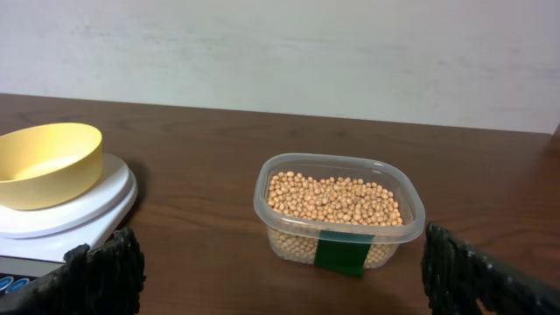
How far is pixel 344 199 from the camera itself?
11.95 inches

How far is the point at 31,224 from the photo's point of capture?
0.274 metres

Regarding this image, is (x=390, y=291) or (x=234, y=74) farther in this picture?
(x=234, y=74)

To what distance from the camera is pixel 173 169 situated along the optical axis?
431 mm

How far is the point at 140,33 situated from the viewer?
1.810 ft

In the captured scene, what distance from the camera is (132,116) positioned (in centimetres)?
59.1

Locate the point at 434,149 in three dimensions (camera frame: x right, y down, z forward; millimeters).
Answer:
(282, -12, 506)

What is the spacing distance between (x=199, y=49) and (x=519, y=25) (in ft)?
1.956

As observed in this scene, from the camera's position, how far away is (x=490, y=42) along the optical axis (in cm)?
52.6

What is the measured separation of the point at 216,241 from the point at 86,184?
0.150 metres

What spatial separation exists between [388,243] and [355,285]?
0.062 metres

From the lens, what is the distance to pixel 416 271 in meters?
0.287

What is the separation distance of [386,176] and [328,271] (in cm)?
12.4

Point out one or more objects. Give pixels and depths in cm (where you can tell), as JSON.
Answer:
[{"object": "white scale", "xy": [71, 214], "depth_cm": 29.0}, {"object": "clear plastic tub", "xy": [340, 214]}, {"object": "pale-yellow bowl", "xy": [48, 164], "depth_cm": 34.1}, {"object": "green tape strip", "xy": [341, 252], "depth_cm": 26.4}]

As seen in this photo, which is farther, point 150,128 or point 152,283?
point 150,128

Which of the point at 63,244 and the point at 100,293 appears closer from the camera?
the point at 100,293

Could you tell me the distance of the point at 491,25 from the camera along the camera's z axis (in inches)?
20.16

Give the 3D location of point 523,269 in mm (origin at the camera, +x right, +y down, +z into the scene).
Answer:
(256, 117, 292)
